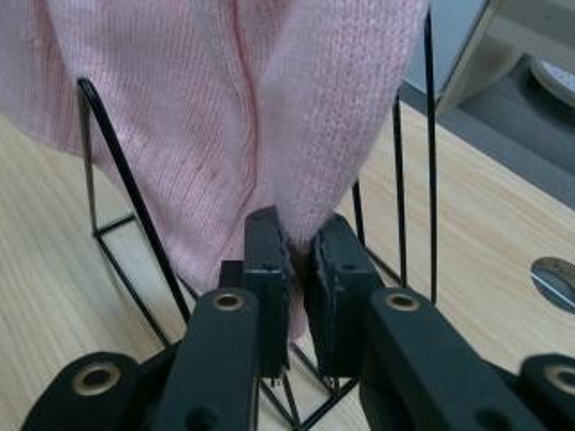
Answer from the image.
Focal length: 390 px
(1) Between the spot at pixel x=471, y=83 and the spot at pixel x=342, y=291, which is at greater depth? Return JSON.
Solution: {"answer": "spot at pixel x=471, y=83"}
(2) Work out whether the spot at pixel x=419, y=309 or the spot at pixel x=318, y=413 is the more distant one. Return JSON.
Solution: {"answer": "spot at pixel x=318, y=413"}
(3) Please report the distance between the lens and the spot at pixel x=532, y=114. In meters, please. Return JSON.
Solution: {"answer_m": 1.552}
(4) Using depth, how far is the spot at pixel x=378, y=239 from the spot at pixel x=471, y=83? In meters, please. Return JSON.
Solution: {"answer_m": 1.396}
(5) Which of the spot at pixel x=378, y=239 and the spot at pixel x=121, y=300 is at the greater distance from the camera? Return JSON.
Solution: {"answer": "spot at pixel x=378, y=239"}
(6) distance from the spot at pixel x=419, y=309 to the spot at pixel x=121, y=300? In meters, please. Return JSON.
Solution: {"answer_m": 0.227}
